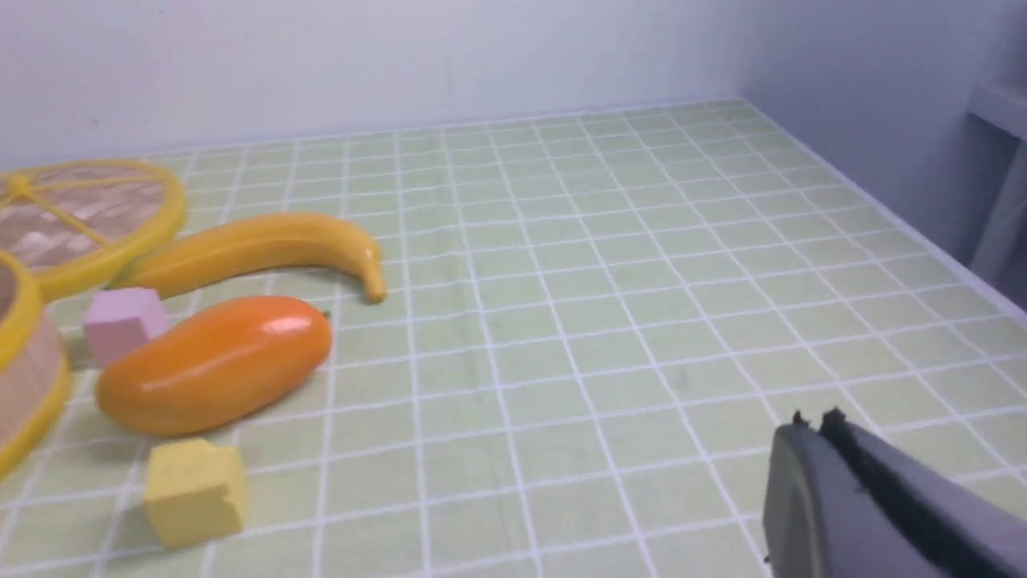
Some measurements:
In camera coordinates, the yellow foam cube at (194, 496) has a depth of 32.3 cm.
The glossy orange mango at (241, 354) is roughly 6.1 cm across.
